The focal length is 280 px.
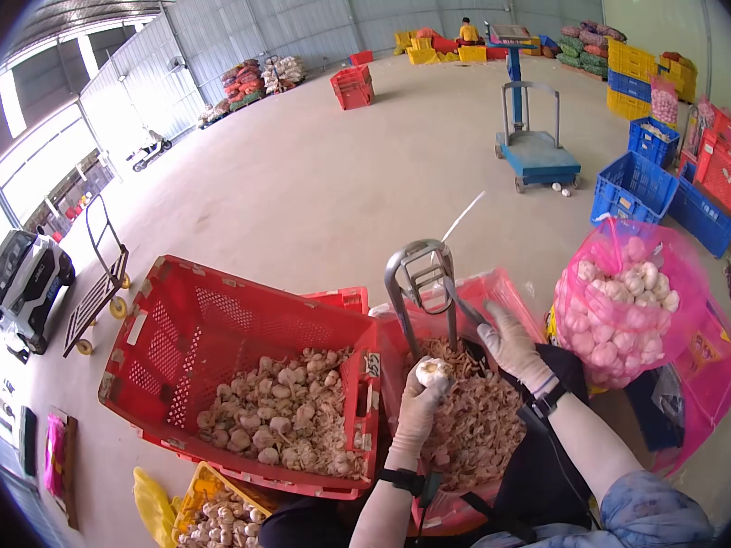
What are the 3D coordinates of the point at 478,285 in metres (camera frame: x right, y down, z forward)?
(0.331, 0.035, 0.787)

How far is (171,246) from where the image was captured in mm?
2336

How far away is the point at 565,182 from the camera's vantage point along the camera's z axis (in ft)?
4.87

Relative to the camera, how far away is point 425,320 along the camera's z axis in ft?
2.70

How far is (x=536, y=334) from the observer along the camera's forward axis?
63.4 cm

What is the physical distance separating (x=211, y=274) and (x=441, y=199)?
1419 mm

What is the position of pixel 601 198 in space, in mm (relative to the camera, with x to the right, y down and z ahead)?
(1243, -396, 1063)

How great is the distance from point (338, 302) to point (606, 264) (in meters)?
0.75

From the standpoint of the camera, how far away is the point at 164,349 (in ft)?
2.08

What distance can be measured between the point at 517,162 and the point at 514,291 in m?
1.21

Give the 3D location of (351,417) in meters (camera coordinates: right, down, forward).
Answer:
(-0.037, 0.329, 0.589)

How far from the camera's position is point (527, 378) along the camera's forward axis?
1.206 feet

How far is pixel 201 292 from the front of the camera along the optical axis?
2.357ft

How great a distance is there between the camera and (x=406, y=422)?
41.2cm

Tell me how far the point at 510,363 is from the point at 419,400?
15.8 centimetres

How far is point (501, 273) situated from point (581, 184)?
4.574 ft

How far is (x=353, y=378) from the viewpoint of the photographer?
660 mm
